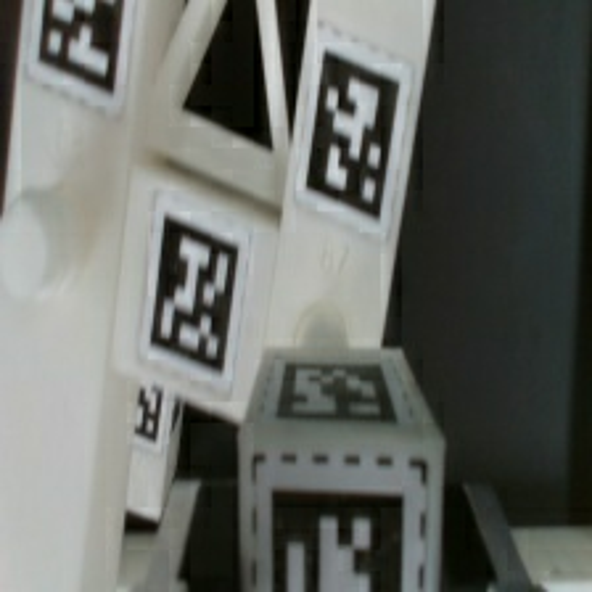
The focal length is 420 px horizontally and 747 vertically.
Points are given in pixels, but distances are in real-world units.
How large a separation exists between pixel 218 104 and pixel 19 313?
10.9 cm

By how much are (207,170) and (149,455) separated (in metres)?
0.107

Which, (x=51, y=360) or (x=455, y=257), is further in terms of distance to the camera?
(x=455, y=257)

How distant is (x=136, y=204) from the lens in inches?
4.51

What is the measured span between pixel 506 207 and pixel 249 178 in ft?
0.465

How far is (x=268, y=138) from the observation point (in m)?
0.203

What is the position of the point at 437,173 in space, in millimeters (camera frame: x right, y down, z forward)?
(67, -32, 204)

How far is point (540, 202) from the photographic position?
8.06 inches

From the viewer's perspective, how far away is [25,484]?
4.74 inches

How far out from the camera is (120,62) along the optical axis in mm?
111

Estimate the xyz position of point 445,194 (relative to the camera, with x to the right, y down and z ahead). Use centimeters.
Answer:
(7.1, -2.7, 20.5)

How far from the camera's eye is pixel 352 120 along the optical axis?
0.112m

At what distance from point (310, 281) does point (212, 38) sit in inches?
4.57

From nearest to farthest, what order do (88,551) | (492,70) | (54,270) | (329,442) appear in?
(329,442) → (54,270) → (88,551) → (492,70)

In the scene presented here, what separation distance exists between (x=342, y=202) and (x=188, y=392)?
5.3cm

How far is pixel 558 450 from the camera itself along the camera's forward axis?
0.216 metres

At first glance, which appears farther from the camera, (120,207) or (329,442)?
(120,207)

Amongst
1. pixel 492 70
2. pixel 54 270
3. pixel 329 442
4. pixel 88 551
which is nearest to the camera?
pixel 329 442

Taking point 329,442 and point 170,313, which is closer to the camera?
point 329,442

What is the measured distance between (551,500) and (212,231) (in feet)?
0.654

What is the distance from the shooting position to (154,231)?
0.378 feet

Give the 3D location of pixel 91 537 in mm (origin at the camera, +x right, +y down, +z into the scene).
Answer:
(-62, 41, 125)

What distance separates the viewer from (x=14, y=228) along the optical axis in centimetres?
9.9
